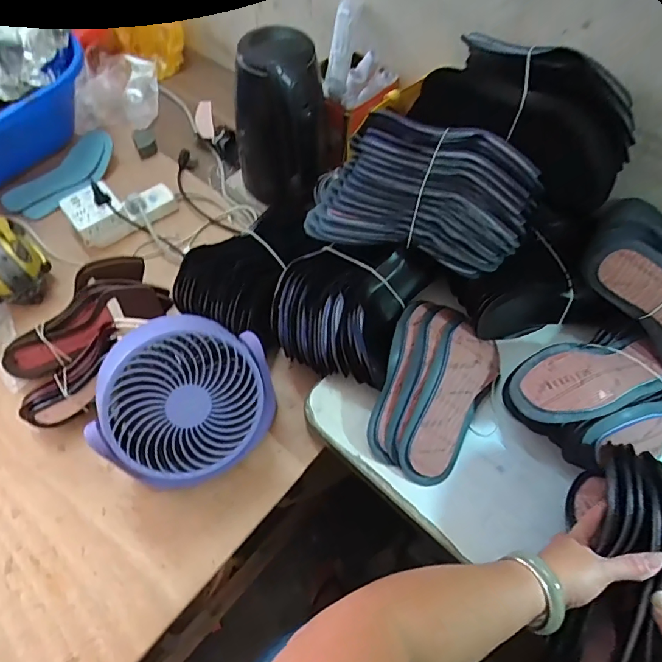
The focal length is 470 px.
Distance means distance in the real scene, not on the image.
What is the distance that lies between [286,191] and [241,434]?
0.420m

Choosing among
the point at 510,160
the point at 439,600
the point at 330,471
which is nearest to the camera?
the point at 439,600

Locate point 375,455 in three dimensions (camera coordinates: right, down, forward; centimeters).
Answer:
(5.8, 16.4, 61.4)

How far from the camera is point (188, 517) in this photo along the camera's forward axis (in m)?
0.625

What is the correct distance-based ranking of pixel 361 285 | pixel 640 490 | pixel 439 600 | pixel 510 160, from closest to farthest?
pixel 439 600 < pixel 640 490 < pixel 510 160 < pixel 361 285

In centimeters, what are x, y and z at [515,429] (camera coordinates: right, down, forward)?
(25.2, 13.5, 64.1)

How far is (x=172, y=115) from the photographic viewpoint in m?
1.001

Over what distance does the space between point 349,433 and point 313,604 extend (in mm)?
766

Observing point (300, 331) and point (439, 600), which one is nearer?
point (439, 600)

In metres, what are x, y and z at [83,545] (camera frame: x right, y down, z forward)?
(-0.326, 0.282, 0.614)

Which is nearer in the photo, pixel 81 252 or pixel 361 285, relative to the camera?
pixel 361 285

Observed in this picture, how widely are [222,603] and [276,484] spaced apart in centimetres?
64.5

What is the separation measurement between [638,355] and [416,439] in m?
0.315

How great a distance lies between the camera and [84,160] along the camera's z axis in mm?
907

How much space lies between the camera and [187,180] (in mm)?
909

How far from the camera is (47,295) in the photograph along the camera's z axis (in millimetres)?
793

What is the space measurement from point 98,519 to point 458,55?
0.806 m

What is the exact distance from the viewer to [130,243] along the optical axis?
33.03 inches

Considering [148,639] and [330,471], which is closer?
[148,639]

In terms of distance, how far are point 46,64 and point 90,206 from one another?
0.843 ft

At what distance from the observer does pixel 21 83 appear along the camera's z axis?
79.9 centimetres

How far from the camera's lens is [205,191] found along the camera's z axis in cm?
90.2

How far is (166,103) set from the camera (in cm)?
103.2
